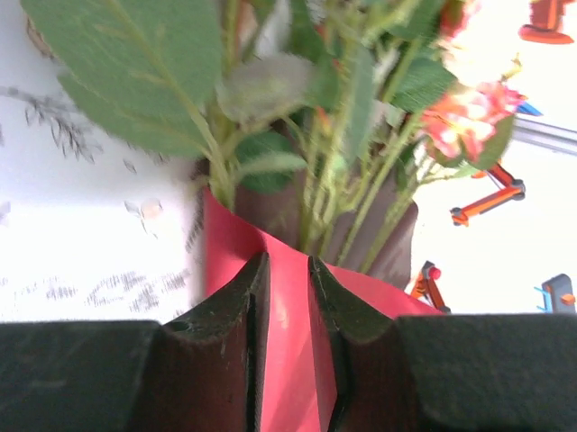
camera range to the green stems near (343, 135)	0.148 metres.
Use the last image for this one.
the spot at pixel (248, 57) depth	0.124 metres.
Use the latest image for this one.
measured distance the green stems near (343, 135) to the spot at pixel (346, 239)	0.100 metres.
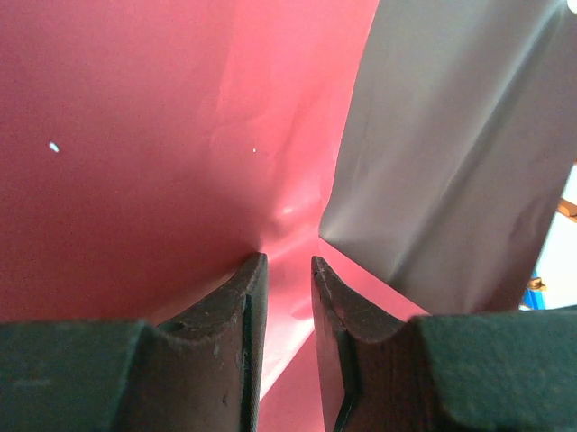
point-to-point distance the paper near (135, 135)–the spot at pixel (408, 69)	0.129 metres.
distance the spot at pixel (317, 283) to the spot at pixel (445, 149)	0.154 metres.
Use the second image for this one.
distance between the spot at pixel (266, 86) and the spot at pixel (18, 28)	0.063 metres.
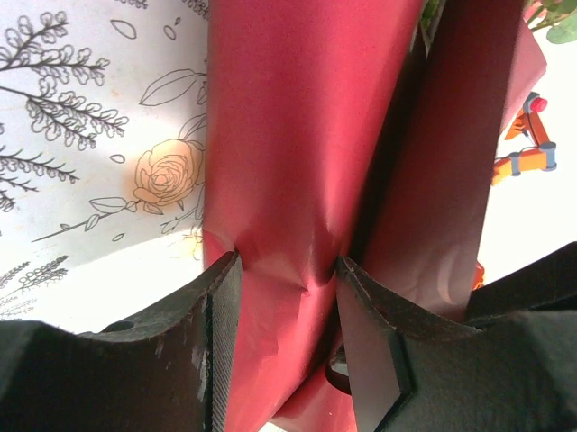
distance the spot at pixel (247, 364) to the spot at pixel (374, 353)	0.114 metres.
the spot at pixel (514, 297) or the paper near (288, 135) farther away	The spot at pixel (514, 297).
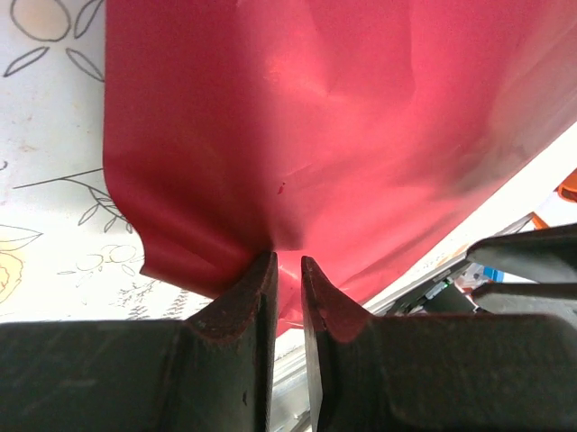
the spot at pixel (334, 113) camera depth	0.119 metres.
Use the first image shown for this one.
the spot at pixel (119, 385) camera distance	0.030 metres.
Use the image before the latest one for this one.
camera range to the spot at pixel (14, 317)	0.110 metres.
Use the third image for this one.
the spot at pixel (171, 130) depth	0.118 metres.
